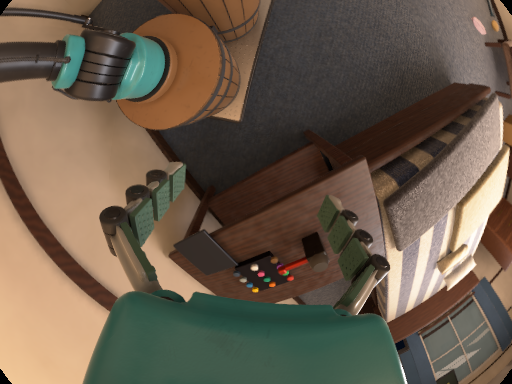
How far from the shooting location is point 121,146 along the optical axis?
2.710 feet

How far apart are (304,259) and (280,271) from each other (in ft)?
0.32

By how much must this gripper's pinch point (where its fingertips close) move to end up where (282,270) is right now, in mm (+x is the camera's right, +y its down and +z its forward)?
(97, 286, 487)

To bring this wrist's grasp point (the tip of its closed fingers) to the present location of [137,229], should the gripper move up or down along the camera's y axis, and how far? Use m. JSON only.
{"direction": "down", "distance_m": 0.019}

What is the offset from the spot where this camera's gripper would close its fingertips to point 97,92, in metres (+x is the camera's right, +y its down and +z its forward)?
(-0.285, -0.179, 0.067)

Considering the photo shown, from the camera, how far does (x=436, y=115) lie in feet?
2.22

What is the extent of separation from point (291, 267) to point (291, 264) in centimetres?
1.1

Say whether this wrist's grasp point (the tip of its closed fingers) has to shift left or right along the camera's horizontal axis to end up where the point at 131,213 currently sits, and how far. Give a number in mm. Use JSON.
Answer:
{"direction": "left", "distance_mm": 60}

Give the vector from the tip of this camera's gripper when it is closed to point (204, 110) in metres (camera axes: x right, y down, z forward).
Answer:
(-0.147, -0.232, 0.337)

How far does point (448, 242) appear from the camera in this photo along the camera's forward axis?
3.010 ft

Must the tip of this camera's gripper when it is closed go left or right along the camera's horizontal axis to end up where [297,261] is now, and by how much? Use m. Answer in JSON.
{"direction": "right", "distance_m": 0.150}

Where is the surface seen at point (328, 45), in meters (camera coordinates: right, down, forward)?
(0.473, -0.955, 0.894)

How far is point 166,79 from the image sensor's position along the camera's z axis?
1.235ft

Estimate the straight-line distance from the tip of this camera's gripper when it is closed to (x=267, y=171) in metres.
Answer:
0.94

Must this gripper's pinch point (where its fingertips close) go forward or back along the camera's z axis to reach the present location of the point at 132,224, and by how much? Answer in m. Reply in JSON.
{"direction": "back", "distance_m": 0.072}

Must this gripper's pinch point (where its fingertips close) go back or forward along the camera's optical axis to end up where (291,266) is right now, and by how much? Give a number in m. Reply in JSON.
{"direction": "forward", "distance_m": 0.485}

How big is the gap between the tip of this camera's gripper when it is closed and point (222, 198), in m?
1.05

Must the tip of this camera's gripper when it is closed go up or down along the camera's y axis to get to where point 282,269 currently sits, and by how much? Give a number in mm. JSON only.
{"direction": "down", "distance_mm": 283}

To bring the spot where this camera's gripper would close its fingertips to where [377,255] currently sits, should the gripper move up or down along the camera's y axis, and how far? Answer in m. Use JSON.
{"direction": "down", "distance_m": 0.038}
